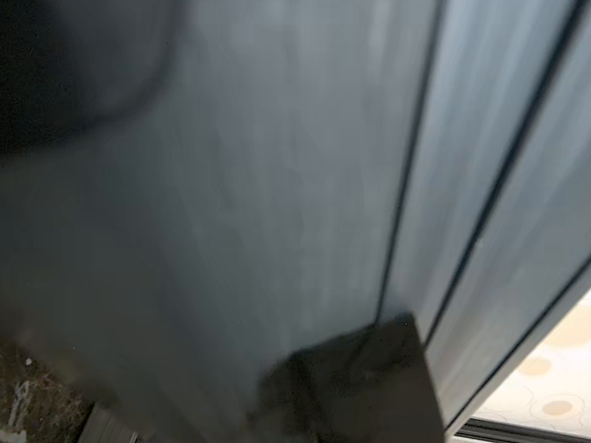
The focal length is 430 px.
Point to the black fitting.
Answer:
[364, 404]

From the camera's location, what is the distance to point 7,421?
22.2 centimetres

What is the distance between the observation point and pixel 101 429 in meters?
0.29

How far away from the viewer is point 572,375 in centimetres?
64.9

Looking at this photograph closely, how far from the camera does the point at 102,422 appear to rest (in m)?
0.29
